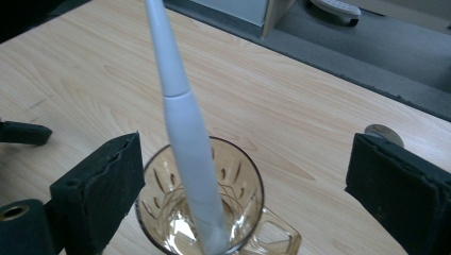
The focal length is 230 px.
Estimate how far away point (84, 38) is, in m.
0.373
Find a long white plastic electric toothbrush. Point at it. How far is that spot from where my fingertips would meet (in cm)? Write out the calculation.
Where the fingertips would meet: at (243, 140), depth ~ 11.2 cm
Long white plastic electric toothbrush: at (185, 125), depth ~ 12.0 cm
Ahead = object depth - fingertip depth = 12.0 - 11.2 = 0.8 cm
Right of the fingertips ~ -2.9 cm
Down from the fingertips ~ -0.7 cm
Distance = sqrt(ahead**2 + right**2 + down**2) = sqrt(0.8**2 + (-2.9)**2 + (-0.7)**2) = 3.1 cm
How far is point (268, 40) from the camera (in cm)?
139.7
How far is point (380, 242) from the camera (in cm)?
22.3
